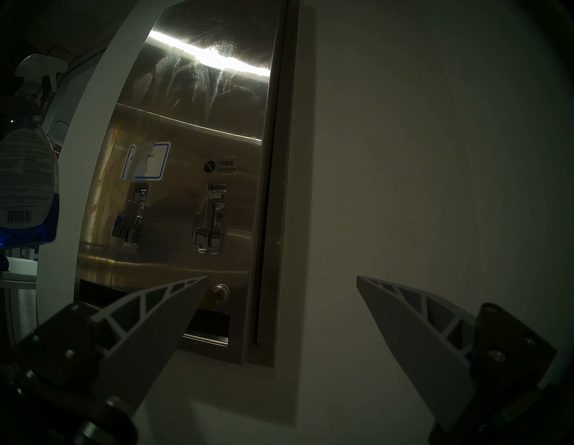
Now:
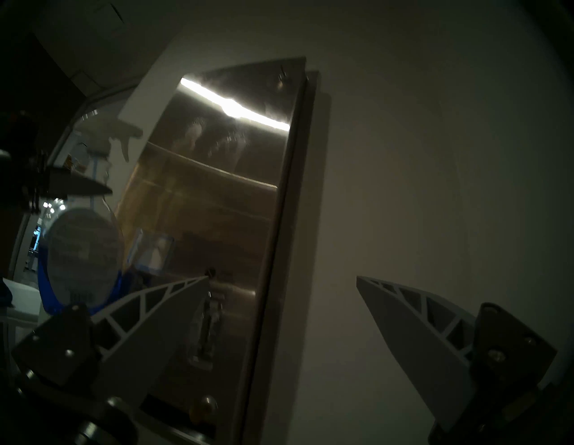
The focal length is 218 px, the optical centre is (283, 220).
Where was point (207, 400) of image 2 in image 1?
[219, 287]
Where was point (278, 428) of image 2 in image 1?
[292, 318]
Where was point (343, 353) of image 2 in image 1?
[349, 233]
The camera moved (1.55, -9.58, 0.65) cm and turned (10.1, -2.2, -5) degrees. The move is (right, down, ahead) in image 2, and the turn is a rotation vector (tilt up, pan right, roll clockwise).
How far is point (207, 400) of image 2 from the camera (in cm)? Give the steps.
Match in image 1: (219, 287)
Lens distortion: too large to triangulate
Depth ≈ 21.7 cm
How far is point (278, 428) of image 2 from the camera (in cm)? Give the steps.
Match in image 1: (292, 318)
Lens distortion: too large to triangulate
Depth ≈ 23.5 cm
